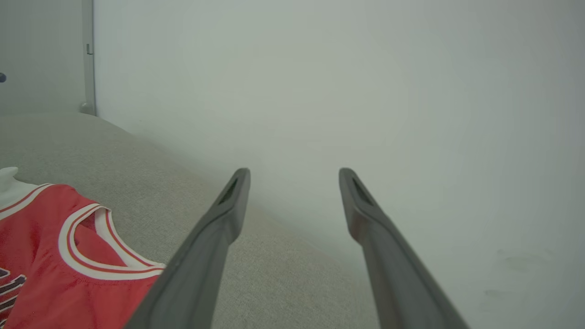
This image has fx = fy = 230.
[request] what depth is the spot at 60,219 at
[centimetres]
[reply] 27.3 cm.
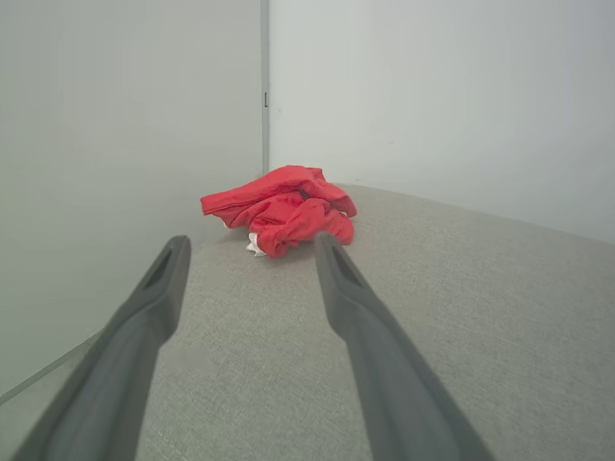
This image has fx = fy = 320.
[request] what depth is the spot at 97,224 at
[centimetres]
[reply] 49.6 cm.
